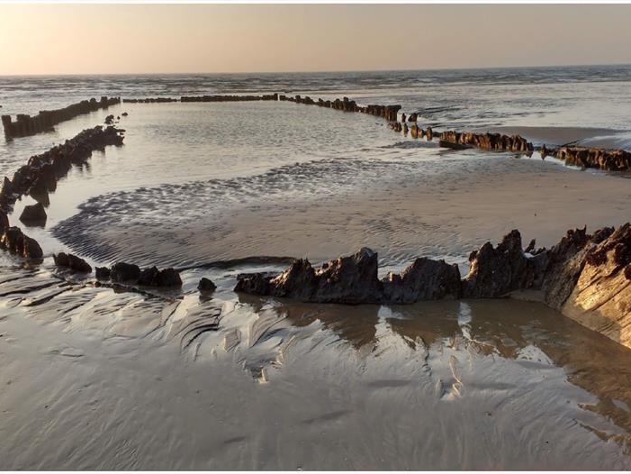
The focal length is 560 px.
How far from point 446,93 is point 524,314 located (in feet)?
228

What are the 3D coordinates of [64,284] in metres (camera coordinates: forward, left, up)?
(9.25, 4.02, -0.76)

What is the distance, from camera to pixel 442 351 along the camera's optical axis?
264 inches

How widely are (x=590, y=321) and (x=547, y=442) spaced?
273cm

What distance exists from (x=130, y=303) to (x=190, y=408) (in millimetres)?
3216

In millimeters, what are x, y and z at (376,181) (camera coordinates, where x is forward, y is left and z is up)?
(17495, -1928, 1738)

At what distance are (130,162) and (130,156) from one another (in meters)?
1.96

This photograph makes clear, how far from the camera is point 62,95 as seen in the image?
3178 inches

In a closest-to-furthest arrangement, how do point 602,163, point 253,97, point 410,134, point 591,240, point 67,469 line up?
point 67,469 < point 591,240 < point 602,163 < point 410,134 < point 253,97

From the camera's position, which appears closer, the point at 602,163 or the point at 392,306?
the point at 392,306

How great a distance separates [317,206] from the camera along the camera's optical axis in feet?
46.5

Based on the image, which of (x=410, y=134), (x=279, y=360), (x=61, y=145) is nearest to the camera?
(x=279, y=360)

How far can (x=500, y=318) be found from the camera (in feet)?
24.8

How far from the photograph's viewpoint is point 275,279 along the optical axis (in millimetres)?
8629

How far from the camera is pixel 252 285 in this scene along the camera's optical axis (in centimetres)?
870

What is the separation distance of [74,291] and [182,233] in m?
3.48

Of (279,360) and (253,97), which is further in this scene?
(253,97)

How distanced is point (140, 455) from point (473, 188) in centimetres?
1299

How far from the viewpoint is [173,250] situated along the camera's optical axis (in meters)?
11.1

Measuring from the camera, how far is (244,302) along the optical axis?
8.39 meters

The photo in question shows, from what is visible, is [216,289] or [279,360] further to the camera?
[216,289]

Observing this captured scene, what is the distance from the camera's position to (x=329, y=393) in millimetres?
5873

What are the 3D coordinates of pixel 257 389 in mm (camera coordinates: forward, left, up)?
(5948, 603, -1608)
